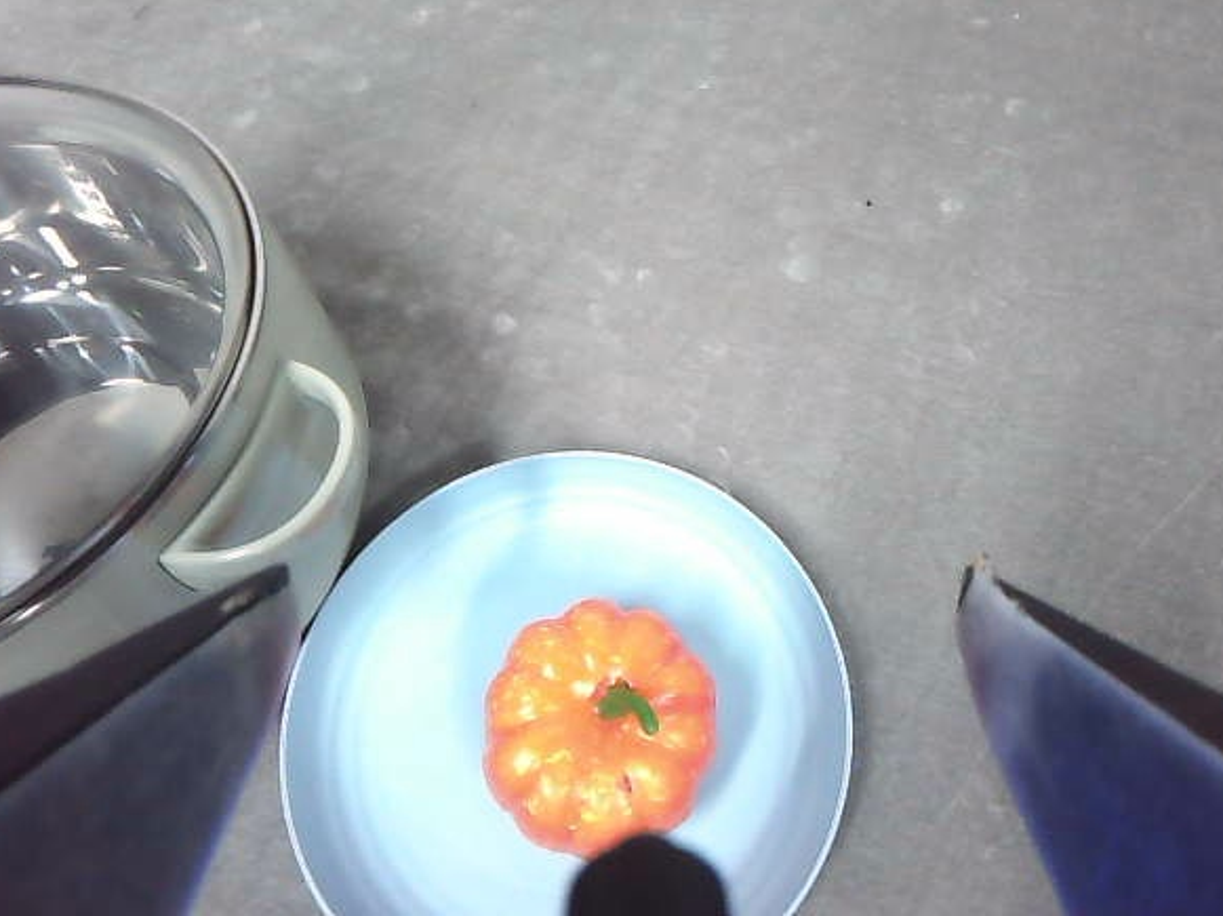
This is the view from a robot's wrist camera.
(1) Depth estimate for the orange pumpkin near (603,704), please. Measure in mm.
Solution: approx. 300 mm
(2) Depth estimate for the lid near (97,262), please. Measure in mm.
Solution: approx. 394 mm
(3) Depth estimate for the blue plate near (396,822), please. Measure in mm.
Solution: approx. 336 mm
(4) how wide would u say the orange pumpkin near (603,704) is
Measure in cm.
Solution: approx. 7.3 cm
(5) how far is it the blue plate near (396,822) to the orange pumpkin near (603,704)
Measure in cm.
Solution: approx. 9.7 cm
